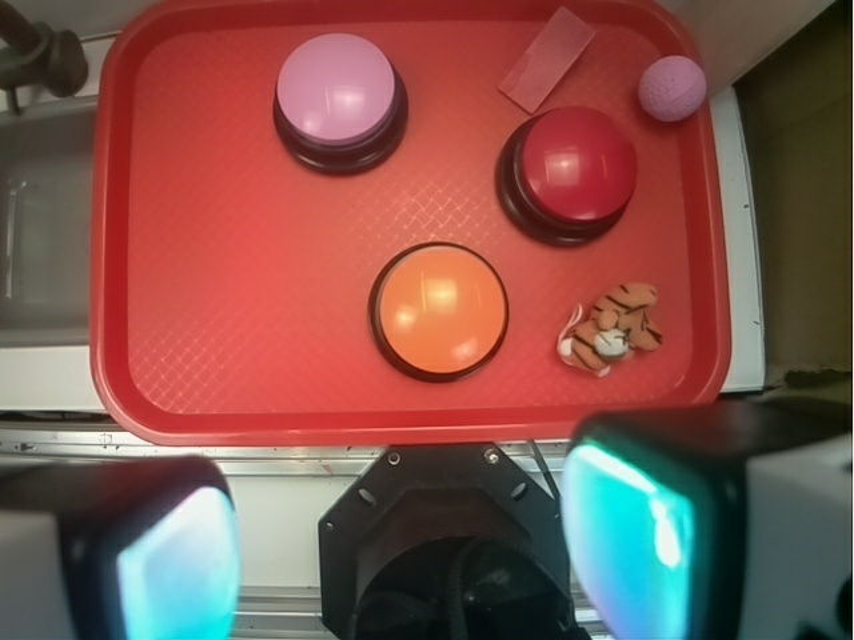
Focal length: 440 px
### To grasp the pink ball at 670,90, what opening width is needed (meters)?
About 0.043 m

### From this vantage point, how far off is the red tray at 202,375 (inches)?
About 11.1 in

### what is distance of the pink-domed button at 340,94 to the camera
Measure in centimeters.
About 26.1 cm

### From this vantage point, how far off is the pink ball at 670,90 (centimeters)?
About 26.9 cm

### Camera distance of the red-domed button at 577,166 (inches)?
About 10.1 in

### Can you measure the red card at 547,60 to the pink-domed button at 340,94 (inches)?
About 5.6 in

